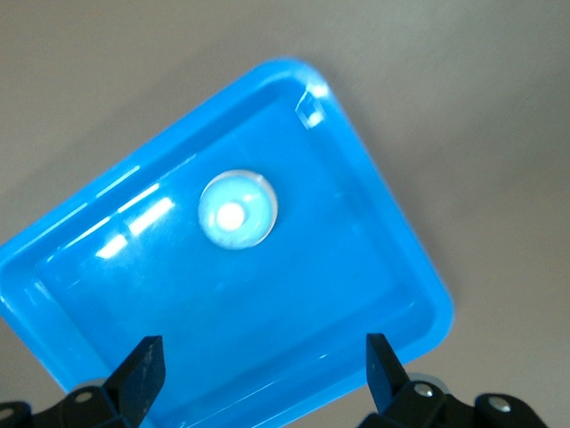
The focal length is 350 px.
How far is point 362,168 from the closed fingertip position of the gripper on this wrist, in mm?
151

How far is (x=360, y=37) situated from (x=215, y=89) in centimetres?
12.3

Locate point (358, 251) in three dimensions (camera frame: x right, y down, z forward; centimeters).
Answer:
(6.3, 3.1, 30.3)

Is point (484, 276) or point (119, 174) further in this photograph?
point (484, 276)

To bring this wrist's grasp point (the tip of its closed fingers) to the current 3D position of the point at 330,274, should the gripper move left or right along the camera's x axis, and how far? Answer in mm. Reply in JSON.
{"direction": "right", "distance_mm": 50}

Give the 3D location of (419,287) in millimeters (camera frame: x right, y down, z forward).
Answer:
(110, 59, 284)

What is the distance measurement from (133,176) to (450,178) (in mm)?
257

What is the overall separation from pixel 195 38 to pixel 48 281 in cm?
25.5

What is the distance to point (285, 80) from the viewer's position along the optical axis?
25.0cm

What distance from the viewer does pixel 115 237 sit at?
308mm

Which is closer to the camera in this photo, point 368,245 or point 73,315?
point 368,245

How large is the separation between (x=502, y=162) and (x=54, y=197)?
1.277 ft

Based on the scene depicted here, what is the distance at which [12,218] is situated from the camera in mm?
311

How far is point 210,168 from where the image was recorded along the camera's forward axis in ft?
0.963

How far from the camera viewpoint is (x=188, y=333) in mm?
326

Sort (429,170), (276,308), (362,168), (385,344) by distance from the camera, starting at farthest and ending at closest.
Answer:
(276,308), (429,170), (362,168), (385,344)

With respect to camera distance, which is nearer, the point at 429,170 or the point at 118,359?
the point at 429,170

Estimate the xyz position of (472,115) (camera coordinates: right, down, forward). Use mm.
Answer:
(151, -81, 278)

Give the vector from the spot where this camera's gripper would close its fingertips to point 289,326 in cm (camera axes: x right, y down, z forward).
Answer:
(1.3, 4.4, 15.7)

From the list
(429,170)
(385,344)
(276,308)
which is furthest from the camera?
(276,308)

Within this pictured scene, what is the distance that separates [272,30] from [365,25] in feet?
0.240

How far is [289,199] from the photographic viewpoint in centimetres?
29.7

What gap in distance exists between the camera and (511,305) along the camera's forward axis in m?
0.308

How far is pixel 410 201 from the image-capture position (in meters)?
0.294

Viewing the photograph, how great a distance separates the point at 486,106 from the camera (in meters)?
0.276

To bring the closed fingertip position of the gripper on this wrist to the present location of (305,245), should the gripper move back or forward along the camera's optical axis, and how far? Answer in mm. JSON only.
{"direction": "forward", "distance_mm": 140}

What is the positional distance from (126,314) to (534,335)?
0.379m
